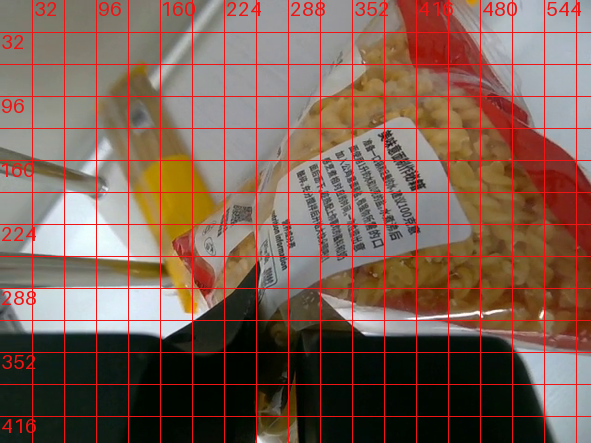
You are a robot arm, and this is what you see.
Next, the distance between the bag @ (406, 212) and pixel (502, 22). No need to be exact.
41 centimetres
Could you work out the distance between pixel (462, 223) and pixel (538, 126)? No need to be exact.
35 centimetres
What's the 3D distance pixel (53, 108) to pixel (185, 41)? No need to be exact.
18 centimetres
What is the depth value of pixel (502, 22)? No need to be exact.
38 centimetres
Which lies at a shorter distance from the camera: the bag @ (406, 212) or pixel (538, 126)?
the bag @ (406, 212)
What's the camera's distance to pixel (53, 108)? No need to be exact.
44 centimetres
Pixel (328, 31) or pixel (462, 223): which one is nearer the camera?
pixel (462, 223)
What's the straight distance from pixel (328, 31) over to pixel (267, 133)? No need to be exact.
12 centimetres
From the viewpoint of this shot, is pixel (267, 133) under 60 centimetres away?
yes
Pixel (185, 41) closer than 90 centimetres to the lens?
yes
